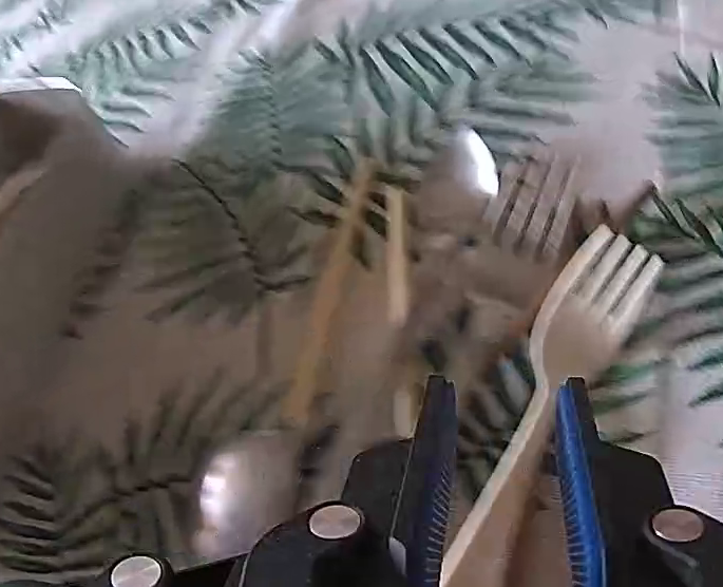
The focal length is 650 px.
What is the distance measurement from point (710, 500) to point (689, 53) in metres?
0.184

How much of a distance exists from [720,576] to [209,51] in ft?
1.110

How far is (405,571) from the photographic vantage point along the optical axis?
78mm

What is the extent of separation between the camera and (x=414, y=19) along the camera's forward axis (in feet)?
0.961

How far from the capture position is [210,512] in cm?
19.2

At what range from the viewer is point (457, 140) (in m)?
0.243

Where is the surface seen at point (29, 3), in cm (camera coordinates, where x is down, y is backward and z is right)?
(-24.1, -48.3, -31.0)

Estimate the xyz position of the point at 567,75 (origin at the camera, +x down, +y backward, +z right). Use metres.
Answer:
(-0.089, -0.245, 0.082)

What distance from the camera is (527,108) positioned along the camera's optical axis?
24.2cm

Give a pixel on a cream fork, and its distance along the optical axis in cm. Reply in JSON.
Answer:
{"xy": [571, 310], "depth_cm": 18.1}

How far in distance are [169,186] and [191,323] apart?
7.6 centimetres

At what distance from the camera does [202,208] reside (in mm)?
267

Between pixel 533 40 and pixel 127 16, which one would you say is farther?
pixel 127 16

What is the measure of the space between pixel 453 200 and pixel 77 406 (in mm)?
165

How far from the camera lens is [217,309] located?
23.7 centimetres

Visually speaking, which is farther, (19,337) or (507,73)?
(507,73)

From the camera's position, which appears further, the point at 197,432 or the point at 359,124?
the point at 359,124

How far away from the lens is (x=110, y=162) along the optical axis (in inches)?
10.49
